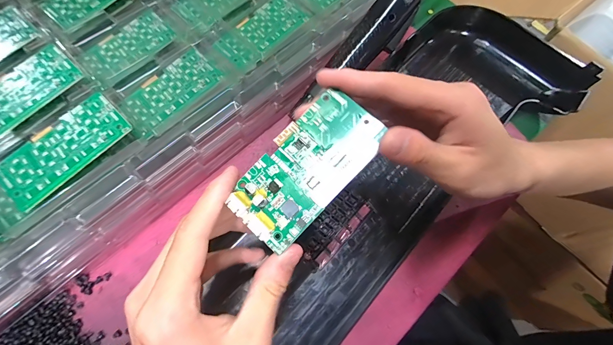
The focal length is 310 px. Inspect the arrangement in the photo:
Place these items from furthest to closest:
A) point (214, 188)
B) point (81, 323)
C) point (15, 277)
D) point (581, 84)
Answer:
point (581, 84)
point (81, 323)
point (15, 277)
point (214, 188)

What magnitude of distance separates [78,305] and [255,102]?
0.789 feet

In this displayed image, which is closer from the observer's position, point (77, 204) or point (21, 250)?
point (21, 250)

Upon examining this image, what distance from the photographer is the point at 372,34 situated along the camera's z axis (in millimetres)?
304

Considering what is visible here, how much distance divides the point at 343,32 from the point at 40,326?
378 mm

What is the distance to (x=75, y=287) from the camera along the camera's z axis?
0.26m

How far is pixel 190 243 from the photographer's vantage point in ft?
0.52

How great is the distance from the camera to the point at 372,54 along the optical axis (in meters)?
0.32

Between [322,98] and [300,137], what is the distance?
28 millimetres

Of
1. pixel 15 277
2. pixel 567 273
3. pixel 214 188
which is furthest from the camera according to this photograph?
pixel 567 273

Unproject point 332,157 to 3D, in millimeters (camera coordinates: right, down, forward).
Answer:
(15, -9, 182)

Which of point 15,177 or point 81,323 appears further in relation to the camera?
point 81,323

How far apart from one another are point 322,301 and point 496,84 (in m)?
0.34

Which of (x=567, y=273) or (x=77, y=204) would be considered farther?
(x=567, y=273)

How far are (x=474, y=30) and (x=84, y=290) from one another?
1.621 ft

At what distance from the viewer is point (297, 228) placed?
6.91 inches

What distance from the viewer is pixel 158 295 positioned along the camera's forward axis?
5.75 inches

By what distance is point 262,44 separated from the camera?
31.5 centimetres

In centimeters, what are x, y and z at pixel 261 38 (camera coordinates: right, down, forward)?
(-4.6, -13.7, 31.8)

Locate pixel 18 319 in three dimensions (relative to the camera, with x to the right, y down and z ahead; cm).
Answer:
(-22.6, 11.5, 24.5)

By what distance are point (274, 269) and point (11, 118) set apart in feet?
0.83

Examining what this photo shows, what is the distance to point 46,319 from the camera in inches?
9.79

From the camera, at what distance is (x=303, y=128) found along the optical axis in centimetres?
18.6
